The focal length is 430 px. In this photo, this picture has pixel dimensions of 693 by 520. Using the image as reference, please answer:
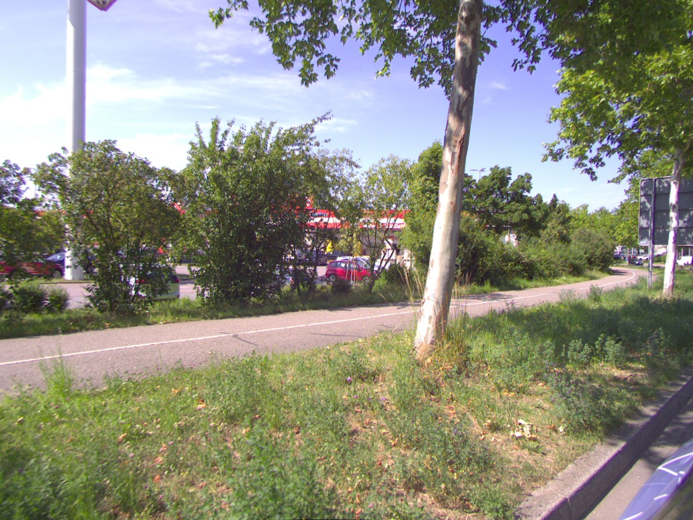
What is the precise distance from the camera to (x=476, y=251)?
1942 cm

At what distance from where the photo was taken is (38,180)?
908 centimetres

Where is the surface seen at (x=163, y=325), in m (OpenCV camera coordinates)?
(-3.63, 1.24, 8.35)

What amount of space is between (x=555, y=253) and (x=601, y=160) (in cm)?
1041

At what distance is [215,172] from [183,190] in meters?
0.88

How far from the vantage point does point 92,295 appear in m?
9.52

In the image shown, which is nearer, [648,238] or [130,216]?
[130,216]

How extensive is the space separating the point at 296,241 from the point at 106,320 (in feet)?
20.0

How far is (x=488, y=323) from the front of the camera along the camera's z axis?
344 inches

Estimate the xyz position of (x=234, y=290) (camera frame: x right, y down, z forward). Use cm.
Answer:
(-307, 82, 1163)

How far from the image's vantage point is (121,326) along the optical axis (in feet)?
26.8

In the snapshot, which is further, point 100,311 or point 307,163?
point 307,163

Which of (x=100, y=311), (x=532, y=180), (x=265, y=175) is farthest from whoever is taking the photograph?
(x=532, y=180)

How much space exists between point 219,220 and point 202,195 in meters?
0.90

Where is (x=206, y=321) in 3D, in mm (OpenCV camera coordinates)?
(-2965, 1255, 8973)

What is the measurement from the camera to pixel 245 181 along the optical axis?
1173 centimetres

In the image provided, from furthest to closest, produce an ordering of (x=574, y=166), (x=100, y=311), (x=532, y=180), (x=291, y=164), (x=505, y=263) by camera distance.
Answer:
(x=532, y=180)
(x=505, y=263)
(x=574, y=166)
(x=291, y=164)
(x=100, y=311)

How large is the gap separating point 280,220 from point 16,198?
6292mm

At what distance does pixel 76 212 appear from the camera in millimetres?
8589

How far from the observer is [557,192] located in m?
62.4

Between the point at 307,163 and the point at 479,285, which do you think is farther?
the point at 479,285

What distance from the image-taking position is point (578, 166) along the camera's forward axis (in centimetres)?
1801

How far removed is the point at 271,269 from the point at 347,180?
3.65m
